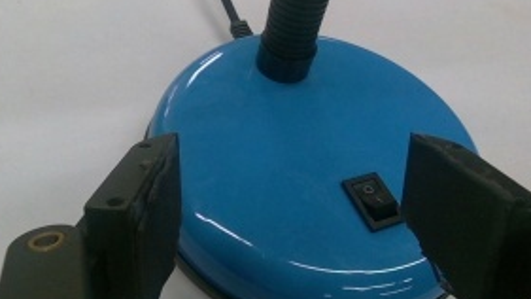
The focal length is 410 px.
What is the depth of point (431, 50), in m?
0.251
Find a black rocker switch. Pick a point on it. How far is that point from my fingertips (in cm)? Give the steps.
Where the fingertips would meet: at (288, 164), depth: about 11.2 cm
Black rocker switch: at (375, 201), depth: about 13.9 cm
Ahead = object depth - fingertip depth = 13.9 - 11.2 = 2.7 cm
Right of the fingertips: about 3.2 cm
Down from the fingertips: about 1.3 cm
Straight-line distance = sqrt(ahead^2 + right^2 + down^2) = sqrt(2.7^2 + 3.2^2 + 1.3^2) = 4.4 cm
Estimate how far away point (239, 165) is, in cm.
14.6
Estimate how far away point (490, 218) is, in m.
0.072
